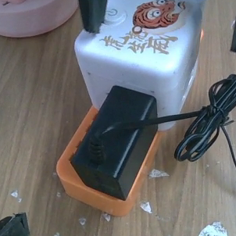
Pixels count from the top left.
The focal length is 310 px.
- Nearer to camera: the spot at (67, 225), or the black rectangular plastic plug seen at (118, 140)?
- the black rectangular plastic plug seen at (118, 140)
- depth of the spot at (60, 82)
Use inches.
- 10.2 in
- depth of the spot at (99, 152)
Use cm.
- 14.0 cm
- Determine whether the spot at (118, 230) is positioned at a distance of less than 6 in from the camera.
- no
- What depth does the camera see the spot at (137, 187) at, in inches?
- 7.3 in
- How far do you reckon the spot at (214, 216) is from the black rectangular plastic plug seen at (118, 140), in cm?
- 9.5 cm
